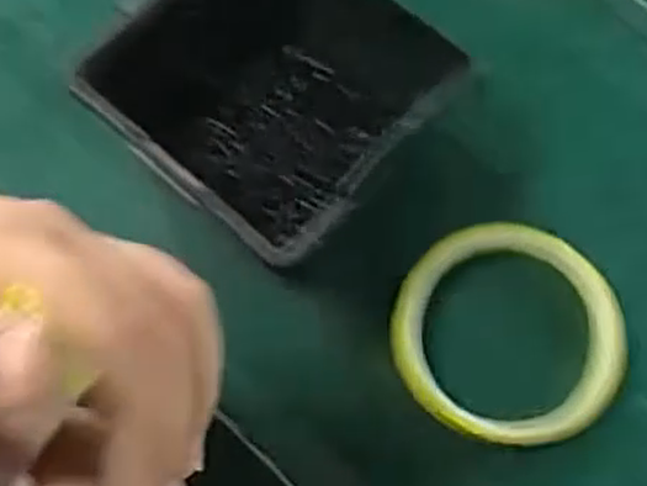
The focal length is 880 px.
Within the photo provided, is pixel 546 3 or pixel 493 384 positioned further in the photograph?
pixel 546 3

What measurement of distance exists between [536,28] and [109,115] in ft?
0.741

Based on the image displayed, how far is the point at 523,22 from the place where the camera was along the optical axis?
1.439 ft

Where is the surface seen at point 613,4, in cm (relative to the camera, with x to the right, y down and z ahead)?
(14.3, -11.8, 43.7)

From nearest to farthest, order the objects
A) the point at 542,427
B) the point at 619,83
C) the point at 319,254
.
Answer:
the point at 542,427 < the point at 319,254 < the point at 619,83

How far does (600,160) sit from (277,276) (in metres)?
0.157

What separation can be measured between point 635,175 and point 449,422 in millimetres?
145

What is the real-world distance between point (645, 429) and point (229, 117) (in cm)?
21.8

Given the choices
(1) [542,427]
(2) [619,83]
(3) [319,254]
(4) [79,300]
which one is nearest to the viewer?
(4) [79,300]

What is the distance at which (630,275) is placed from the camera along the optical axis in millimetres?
386

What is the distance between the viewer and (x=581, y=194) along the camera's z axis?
39.6 cm

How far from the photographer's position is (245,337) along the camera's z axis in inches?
14.60

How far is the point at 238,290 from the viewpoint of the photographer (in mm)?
370

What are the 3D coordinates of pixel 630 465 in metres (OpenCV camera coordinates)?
(0.126, 0.091, 0.363)

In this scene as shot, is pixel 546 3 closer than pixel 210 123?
No

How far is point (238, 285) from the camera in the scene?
0.370 m

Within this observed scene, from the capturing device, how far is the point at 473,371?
1.251 feet

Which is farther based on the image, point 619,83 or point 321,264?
point 619,83

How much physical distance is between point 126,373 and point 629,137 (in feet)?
0.966

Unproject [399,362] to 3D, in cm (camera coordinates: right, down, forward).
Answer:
(3.1, 4.8, 35.3)

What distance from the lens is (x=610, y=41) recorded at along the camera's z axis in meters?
0.430

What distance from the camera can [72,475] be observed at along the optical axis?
24.4 cm

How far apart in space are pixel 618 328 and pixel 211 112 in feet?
0.624
